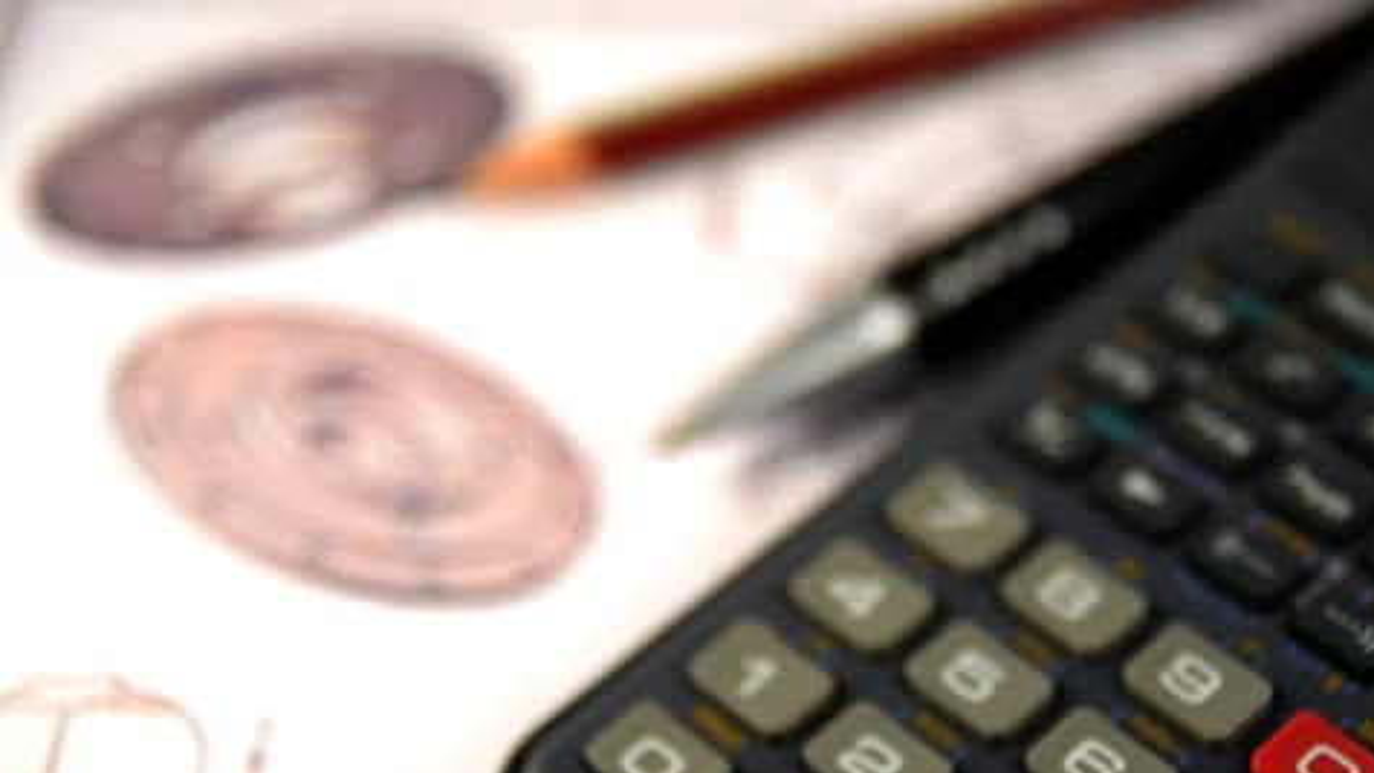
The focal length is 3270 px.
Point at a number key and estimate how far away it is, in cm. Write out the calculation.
Pixel: (762, 678)
Edges: (701, 649), (825, 704)
Apparent size = sqrt((825 - 701)**2 + (704 - 649)**2) = 136 px
Actual size ~ 1.1 cm
Depth = focal length * actual size / apparent size = 3270 * 1.1 / 136 = 26.4 cm
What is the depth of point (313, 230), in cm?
30.9
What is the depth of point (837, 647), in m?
0.268
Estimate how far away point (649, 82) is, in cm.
32.7
